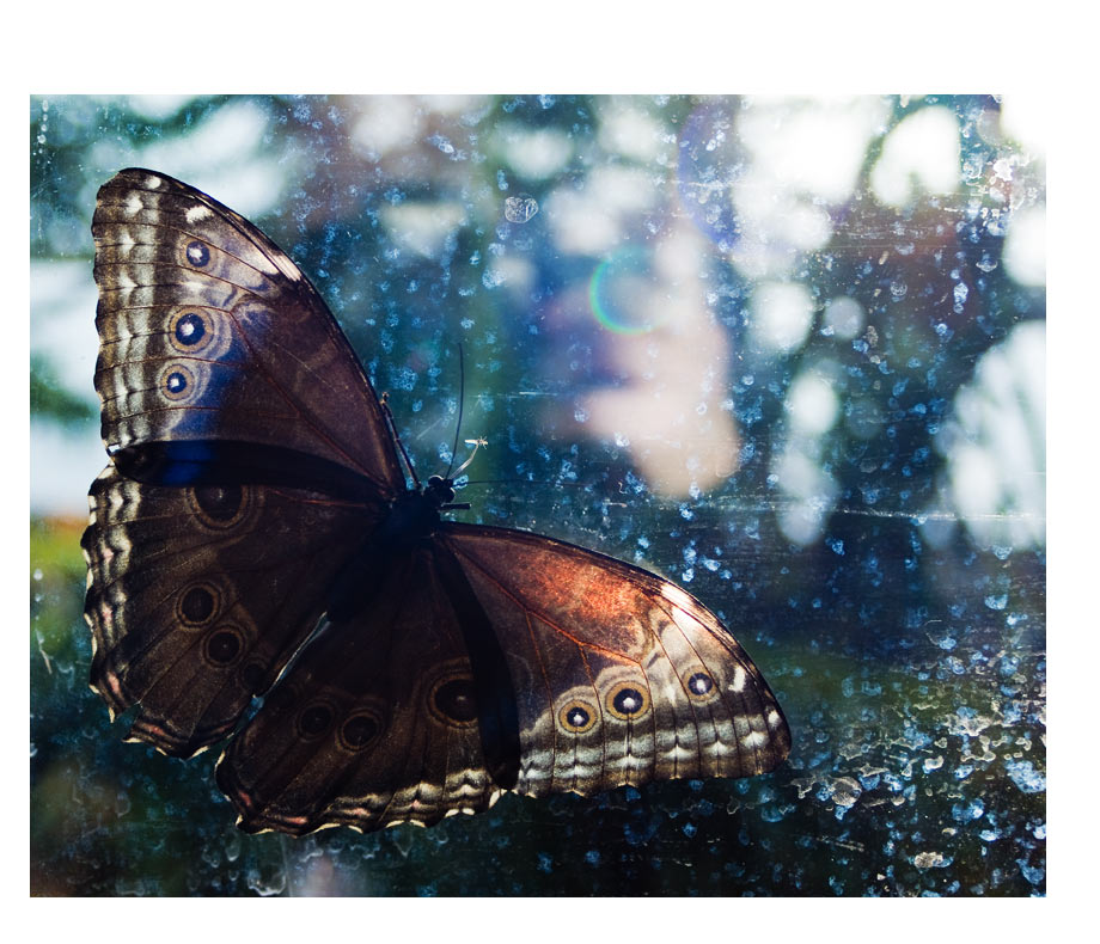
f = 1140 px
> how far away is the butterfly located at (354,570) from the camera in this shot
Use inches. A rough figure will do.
Roughly 6 in.
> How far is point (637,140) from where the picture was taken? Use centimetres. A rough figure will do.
Roughly 17 cm.
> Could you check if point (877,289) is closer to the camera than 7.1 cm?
No.
